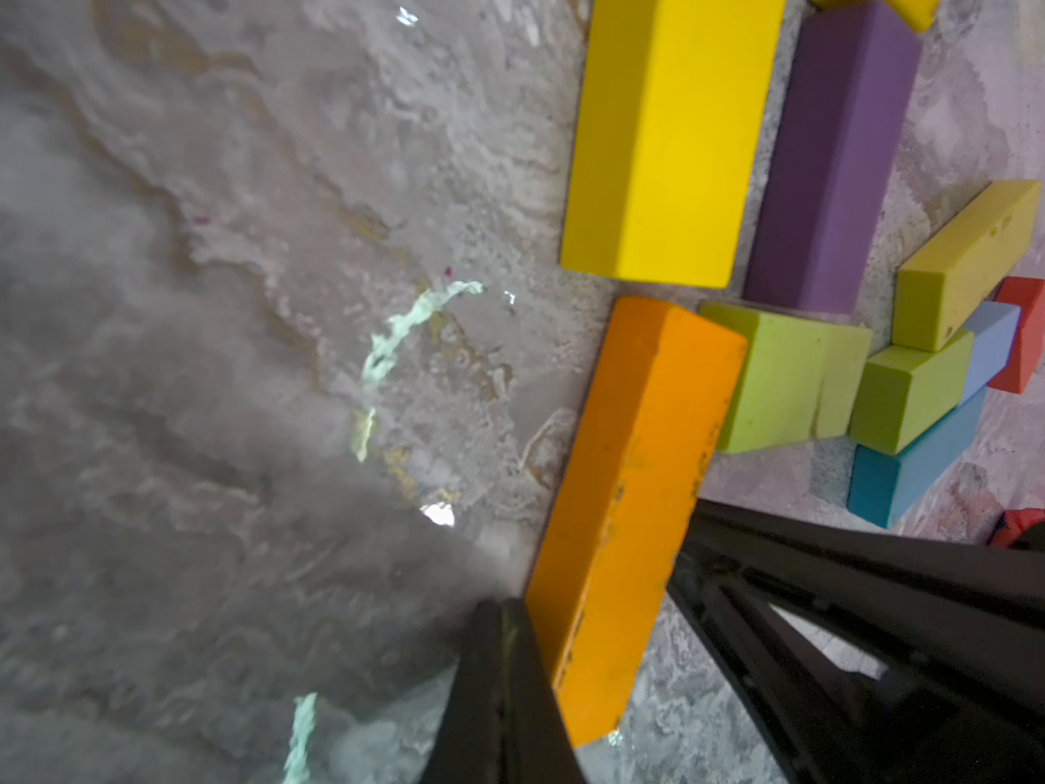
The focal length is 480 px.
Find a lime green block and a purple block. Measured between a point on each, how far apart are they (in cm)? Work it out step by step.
Lime green block: pixel (912, 382), depth ≈ 16.0 cm
Purple block: pixel (855, 64), depth ≈ 9.9 cm
Offset in the image plane ≈ 9.2 cm
Depth offset = 16.0 - 9.9 = 6.1 cm
Straight-line distance = √(offset in the image plane² + depth offset²) = √(9.2² + 6.1²) = 11.0 cm
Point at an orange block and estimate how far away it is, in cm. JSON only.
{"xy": [670, 364], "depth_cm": 8.7}
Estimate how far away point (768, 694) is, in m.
0.103
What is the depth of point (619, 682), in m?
0.101
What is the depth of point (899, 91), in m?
0.109
